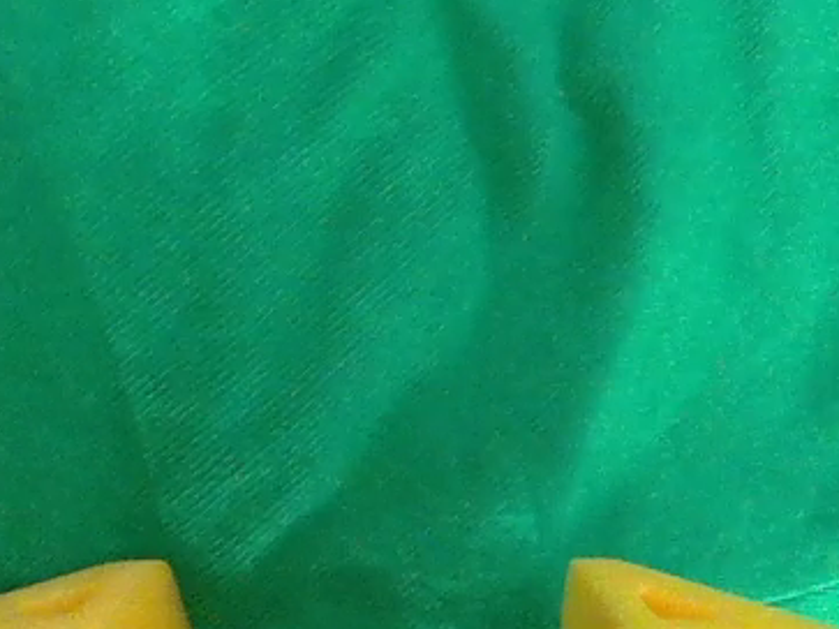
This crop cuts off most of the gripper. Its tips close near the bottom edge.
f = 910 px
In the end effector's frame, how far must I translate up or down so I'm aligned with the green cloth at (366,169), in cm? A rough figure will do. up by 4 centimeters
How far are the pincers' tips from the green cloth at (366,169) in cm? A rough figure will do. 5 centimeters
